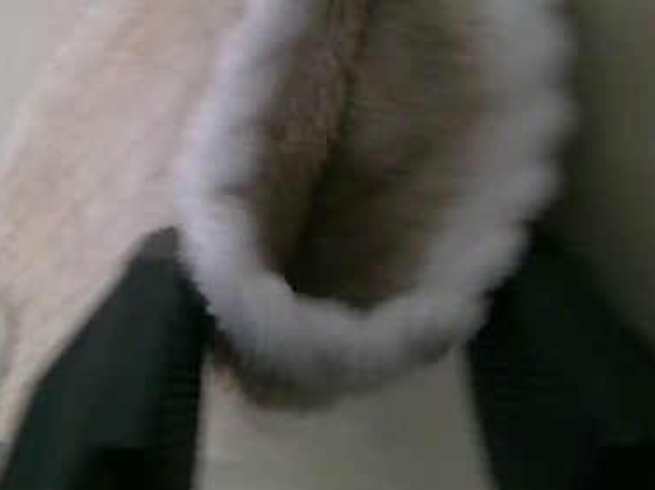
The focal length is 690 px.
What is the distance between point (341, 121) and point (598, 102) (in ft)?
0.100

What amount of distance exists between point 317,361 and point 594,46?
0.047m

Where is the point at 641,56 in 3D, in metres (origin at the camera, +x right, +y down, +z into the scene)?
(0.034, -0.021, 0.076)

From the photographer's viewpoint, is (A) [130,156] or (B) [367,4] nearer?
(B) [367,4]

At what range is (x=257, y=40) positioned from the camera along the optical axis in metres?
0.076

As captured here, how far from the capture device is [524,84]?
0.250 ft

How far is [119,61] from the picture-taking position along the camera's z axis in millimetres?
143

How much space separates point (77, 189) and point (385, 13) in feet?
0.319

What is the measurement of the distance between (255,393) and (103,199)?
9.2 centimetres

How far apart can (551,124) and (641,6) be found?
0.055 feet

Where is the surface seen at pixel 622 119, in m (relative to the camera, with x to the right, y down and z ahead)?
(0.033, -0.014, 0.079)

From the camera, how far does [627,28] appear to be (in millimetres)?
77

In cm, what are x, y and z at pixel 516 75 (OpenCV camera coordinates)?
(2.1, -1.9, 7.7)

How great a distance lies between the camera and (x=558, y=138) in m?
0.076

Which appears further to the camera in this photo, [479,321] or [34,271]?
[34,271]

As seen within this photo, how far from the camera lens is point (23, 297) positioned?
17.3 cm

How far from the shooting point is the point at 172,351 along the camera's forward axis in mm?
64

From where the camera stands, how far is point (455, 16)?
8.2cm

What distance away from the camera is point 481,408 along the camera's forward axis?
0.076 meters
